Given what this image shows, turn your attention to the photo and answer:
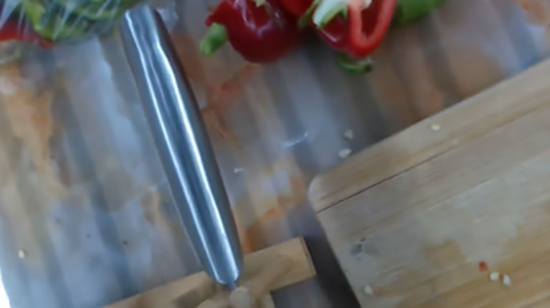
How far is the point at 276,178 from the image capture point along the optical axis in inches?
12.62

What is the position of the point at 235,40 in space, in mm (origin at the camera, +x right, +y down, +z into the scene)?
(-19, -54, 288)

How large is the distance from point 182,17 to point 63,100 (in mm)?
85

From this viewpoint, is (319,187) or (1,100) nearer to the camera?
(319,187)

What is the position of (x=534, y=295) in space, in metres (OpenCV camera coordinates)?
(0.120, 0.066, 0.275)

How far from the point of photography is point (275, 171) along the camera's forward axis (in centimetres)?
32.1

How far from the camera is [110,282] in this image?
33.7 centimetres

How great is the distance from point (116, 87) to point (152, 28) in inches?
4.11

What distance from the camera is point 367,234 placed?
29.2 cm

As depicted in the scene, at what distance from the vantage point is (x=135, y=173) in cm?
33.8

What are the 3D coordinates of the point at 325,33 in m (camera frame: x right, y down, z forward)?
(0.023, -0.056, 0.284)

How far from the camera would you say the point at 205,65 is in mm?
333

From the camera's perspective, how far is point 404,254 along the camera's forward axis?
28.8 centimetres

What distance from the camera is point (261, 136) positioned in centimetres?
32.4

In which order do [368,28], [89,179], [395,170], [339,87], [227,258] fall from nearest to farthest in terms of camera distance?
1. [227,258]
2. [368,28]
3. [395,170]
4. [339,87]
5. [89,179]

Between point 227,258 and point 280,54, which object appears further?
point 280,54

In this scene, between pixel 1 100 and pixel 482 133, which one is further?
pixel 1 100

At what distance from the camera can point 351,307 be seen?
1.010 ft

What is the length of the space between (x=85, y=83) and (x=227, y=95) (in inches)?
3.39

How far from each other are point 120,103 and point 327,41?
0.129 metres

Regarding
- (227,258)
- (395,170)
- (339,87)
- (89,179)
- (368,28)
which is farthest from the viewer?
(89,179)

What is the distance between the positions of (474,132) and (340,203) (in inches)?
2.81

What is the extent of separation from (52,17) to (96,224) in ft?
0.380
